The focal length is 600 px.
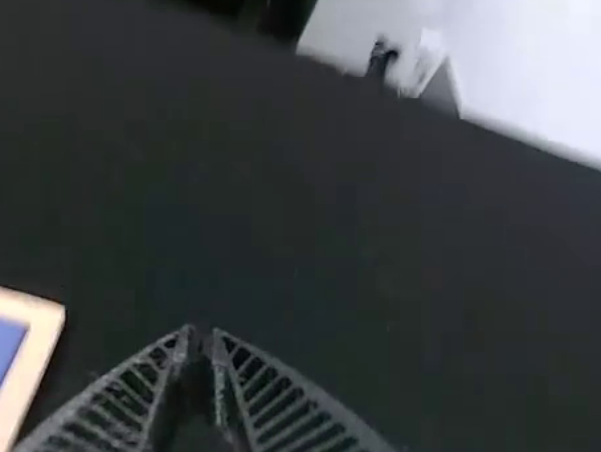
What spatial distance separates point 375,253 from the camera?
29.7cm

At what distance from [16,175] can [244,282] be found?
0.106 metres

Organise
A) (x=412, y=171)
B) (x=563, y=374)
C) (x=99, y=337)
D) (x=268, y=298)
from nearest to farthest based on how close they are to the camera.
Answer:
(x=99, y=337)
(x=268, y=298)
(x=563, y=374)
(x=412, y=171)

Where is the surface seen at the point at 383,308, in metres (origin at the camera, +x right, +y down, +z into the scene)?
(0.038, 0.038, 0.278)

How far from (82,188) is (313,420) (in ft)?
0.622

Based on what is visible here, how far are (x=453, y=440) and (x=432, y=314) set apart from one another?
5.9 cm

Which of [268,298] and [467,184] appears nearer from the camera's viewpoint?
[268,298]

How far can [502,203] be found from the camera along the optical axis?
36.1 cm

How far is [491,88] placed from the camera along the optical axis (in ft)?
3.037

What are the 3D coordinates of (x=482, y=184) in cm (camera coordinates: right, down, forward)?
(10.6, -2.4, 36.4)

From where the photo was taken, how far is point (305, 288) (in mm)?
268

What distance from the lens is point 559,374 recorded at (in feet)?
0.975

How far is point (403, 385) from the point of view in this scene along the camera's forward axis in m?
0.257

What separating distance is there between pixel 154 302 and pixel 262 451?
0.501 ft

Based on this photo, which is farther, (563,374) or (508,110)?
(508,110)

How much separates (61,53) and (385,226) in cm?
18.6

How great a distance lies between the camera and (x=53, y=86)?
281 mm

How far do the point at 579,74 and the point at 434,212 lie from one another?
0.587 m

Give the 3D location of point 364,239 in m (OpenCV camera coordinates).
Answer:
(0.031, 0.007, 0.301)

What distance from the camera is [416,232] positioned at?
0.318 metres

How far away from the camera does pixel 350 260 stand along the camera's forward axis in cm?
28.8

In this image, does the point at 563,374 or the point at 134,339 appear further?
the point at 563,374

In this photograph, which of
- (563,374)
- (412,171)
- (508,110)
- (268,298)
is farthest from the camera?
(508,110)
